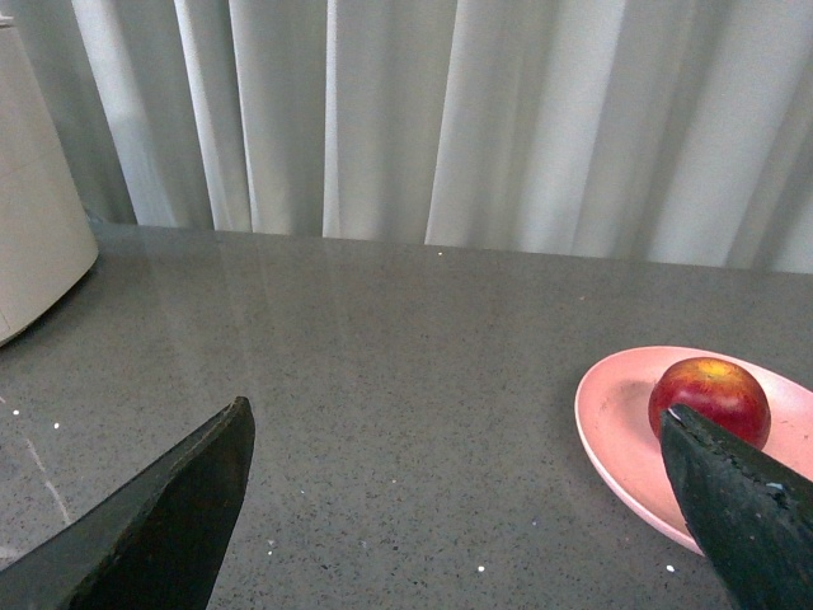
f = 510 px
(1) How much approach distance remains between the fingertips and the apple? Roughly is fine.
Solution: About 208 mm
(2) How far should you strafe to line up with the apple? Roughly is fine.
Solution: Right 214 mm
